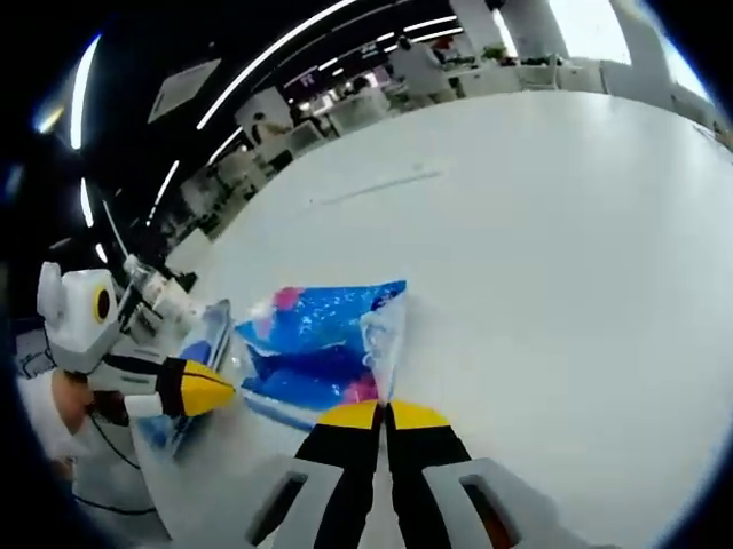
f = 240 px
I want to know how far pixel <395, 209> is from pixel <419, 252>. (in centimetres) Approx. 8.4cm
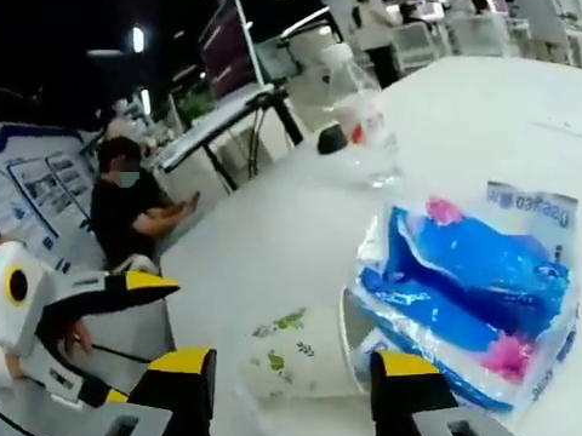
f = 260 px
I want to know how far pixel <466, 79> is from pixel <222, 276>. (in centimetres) Approx. 72.4cm
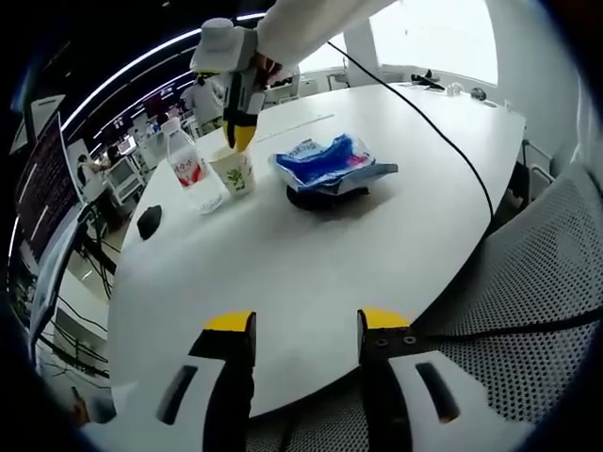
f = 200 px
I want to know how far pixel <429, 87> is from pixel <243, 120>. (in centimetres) Approx. 157.9cm
